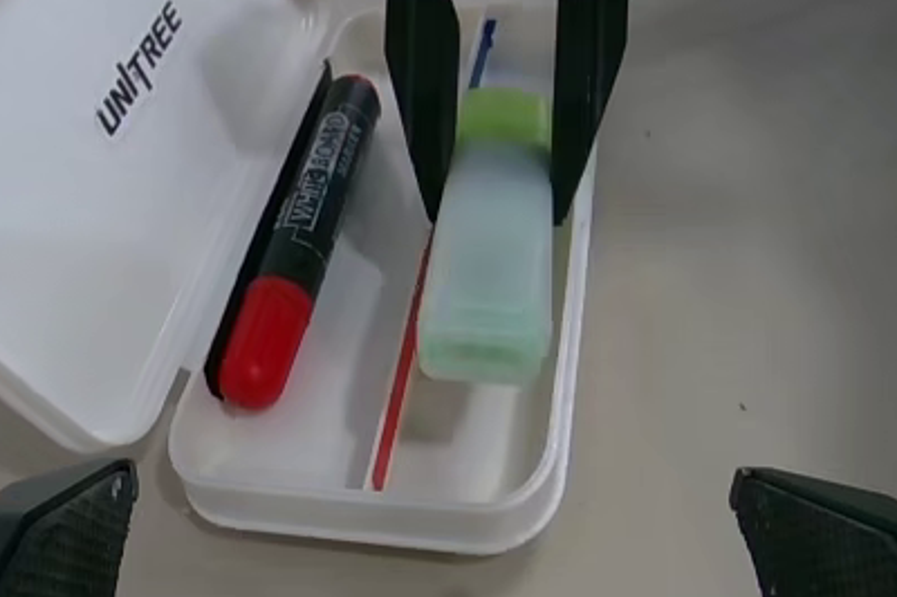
Where along the depth axis is the red marker, counting from the camera in centimeters? Just the number.
Answer: 22.8
From the camera, how far is the highlighter in centimeters? Just the number.
Answer: 18.7
width of the red marker in centimeters? Just the number.
Answer: 1.6
